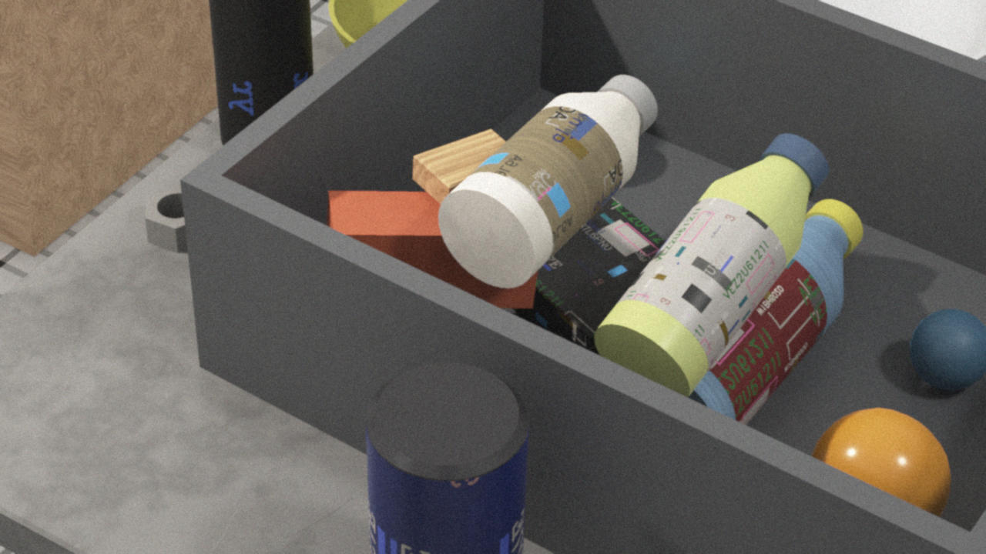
The range from the camera to point (665, 449) is 34.2 in.
The distance between the lens and the ball at (949, 349) is 39.7 in.
The bottle at (546, 181) is at a depth of 37.6 in.
Point (893, 366) appears at a camera distance of 41.2 in.
Point (591, 340) sits 40.1 in from the camera.
The distance from the camera to point (746, 356) is 38.1 in.
From the lens, point (385, 97) is about 41.9 in away.
Straight-line distance, the bottle at (546, 181) to the ball at (949, 349): 8.5 in.
